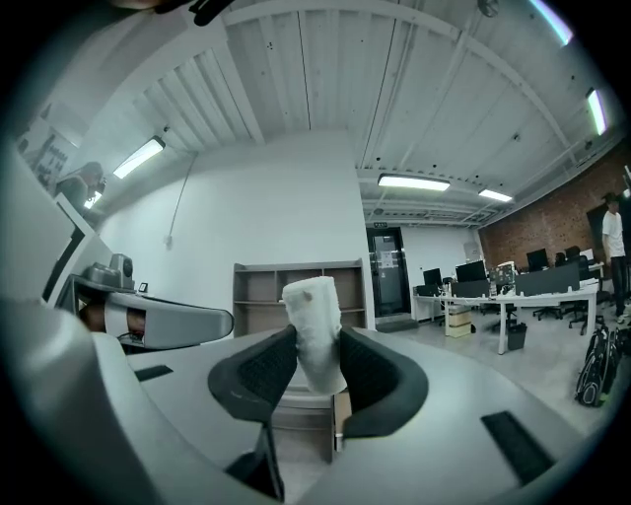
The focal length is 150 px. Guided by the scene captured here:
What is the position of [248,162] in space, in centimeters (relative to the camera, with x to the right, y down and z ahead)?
(-72.8, -95.0, 132.8)

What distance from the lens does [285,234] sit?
1121 millimetres

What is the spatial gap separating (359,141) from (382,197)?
45.35 inches

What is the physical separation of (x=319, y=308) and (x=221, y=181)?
1726 mm

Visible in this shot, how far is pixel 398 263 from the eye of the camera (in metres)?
3.79

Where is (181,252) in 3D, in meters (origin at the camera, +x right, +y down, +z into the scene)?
(-1.292, -0.003, 1.112)

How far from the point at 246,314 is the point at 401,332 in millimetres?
3424

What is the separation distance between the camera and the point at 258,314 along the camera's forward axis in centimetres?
99.8

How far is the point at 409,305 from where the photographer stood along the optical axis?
348.0 cm

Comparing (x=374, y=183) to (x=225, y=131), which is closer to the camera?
(x=225, y=131)

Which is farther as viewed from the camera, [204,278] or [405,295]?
[405,295]

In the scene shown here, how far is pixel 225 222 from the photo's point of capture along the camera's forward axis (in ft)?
3.81

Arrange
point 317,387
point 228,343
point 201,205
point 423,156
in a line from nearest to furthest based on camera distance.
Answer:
point 228,343 → point 317,387 → point 201,205 → point 423,156

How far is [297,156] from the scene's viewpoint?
1.32 metres

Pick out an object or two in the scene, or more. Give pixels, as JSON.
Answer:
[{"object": "drawer", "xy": [340, 415]}]

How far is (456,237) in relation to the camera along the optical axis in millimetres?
3697

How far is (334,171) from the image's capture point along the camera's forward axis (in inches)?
49.76

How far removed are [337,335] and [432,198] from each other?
3909mm
